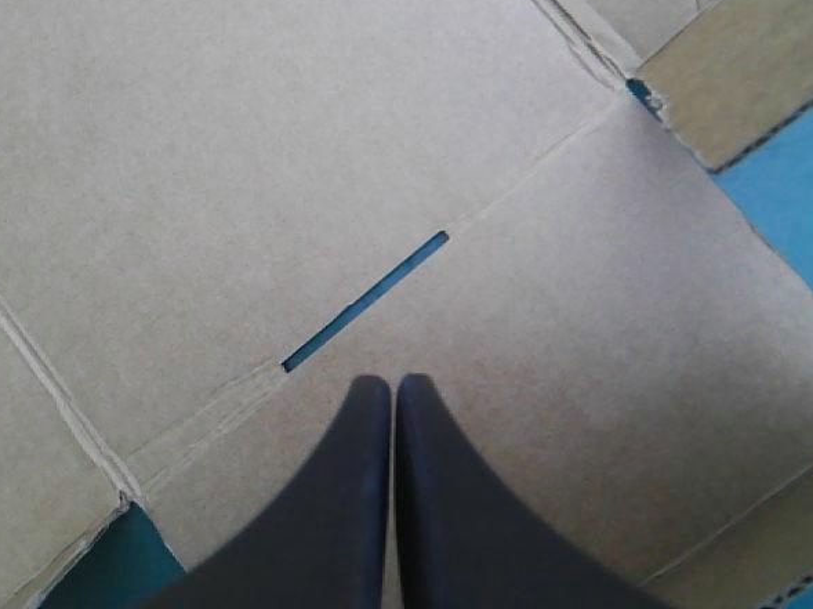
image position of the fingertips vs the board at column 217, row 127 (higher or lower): Lower.
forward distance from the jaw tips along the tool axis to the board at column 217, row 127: 94mm.
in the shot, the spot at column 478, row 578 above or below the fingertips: Below.
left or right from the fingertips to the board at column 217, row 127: Left.
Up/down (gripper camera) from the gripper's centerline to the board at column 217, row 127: Up.
